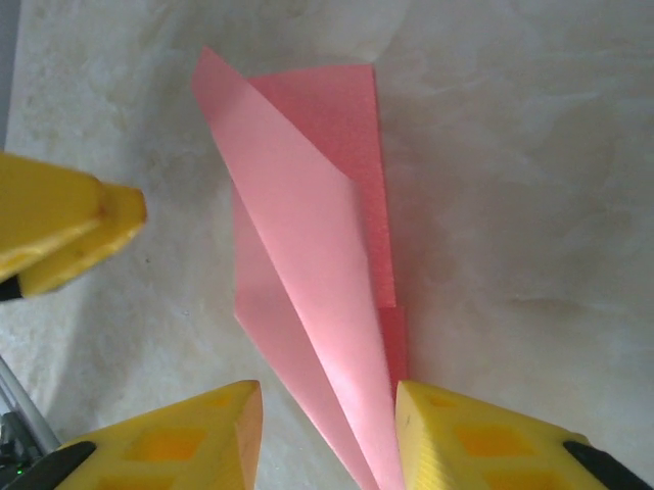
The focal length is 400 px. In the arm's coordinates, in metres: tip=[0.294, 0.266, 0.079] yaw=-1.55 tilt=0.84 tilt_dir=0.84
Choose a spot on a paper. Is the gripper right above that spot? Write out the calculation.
Paper: pixel (314, 270)
Spot straight below the gripper: (446, 357)
Error right in the image ≈ -0.038 m
Error up in the image ≈ 0.033 m
Image right, in the arm's axes = (cos(yaw), sin(yaw)) = (cos(-1.55), sin(-1.55)) = (0.021, -1.000)
Image up, in the arm's axes = (-sin(yaw), cos(yaw)) = (1.000, 0.021)
Move = error right × image right + error up × image up = -0.038 × (0.021, -1.000) + 0.033 × (1.000, 0.021) = (0.032, 0.039) m
Target = tip + move = (0.294, 0.266) + (0.032, 0.039) = (0.326, 0.305) m
Distance to move = √(0.032² + 0.039²) = 0.050 m
Lined up (within 0.02 m)? 0.050 ≥ 0.02, so no
